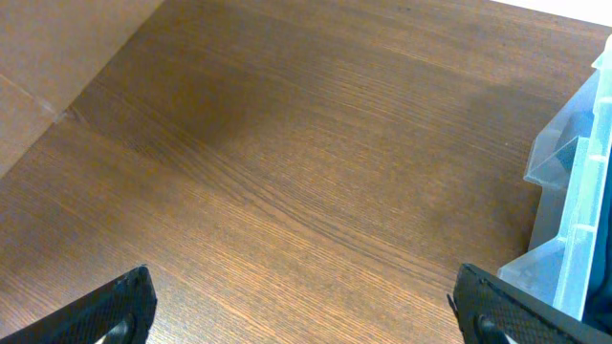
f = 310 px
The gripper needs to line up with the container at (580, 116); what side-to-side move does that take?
24.1 cm to the right
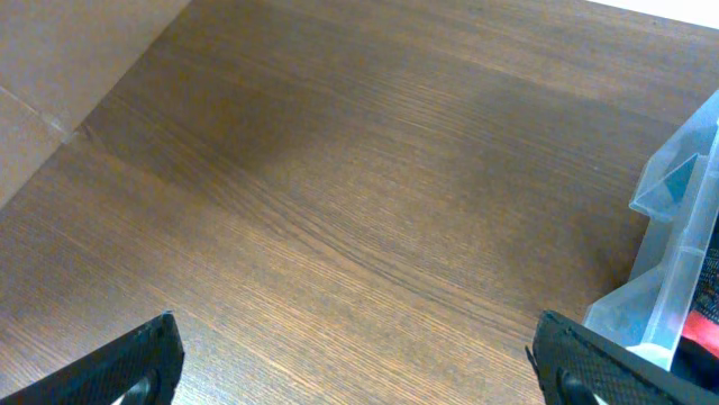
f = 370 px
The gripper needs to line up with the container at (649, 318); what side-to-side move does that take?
14.7 cm to the right
